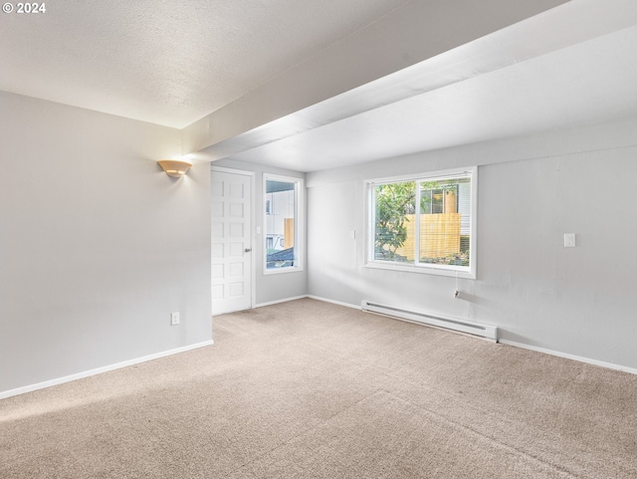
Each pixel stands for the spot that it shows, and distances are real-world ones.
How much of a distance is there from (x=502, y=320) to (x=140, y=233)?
13.2 ft

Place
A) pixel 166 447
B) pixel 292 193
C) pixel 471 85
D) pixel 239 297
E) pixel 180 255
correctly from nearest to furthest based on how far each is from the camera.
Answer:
1. pixel 166 447
2. pixel 471 85
3. pixel 180 255
4. pixel 239 297
5. pixel 292 193

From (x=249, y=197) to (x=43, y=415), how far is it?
3543mm

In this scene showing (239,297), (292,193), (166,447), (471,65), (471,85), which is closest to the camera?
(471,65)

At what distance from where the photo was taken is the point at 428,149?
4.32m

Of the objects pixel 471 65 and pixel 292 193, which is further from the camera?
pixel 292 193

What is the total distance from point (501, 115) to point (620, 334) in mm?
2329

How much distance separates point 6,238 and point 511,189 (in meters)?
4.76

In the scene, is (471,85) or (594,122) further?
(594,122)

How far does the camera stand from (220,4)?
1551 mm

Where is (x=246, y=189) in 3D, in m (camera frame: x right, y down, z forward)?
(-1.13, -0.78, 5.16)

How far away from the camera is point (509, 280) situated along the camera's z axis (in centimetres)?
377

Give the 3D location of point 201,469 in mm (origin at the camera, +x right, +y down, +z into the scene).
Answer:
(-636, 1250, 1795)

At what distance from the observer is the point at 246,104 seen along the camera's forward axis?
2604 mm

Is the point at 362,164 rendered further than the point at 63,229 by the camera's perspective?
Yes

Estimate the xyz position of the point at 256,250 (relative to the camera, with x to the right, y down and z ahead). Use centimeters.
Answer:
(-101, 18, 534)

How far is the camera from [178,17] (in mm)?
1635

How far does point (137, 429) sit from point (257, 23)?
255cm

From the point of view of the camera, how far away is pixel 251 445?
1.99 m

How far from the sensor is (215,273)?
15.9ft

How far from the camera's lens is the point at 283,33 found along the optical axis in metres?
1.79

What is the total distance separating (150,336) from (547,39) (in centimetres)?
371

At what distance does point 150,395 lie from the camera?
2592 mm
